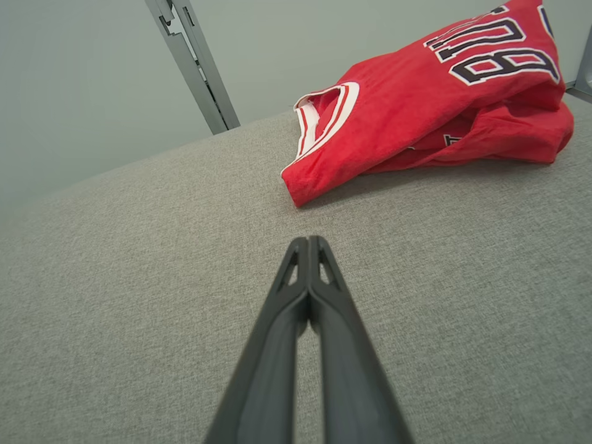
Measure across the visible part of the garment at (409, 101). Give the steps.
True size ≈ 20.3 cm
Edge pixels: (299, 121), (561, 76)
Size in pixels = √((561 - 299)² + (121 - 76)²) = 266 px
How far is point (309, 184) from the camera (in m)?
0.23
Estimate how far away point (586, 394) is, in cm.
12.2
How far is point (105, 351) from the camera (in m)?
0.20
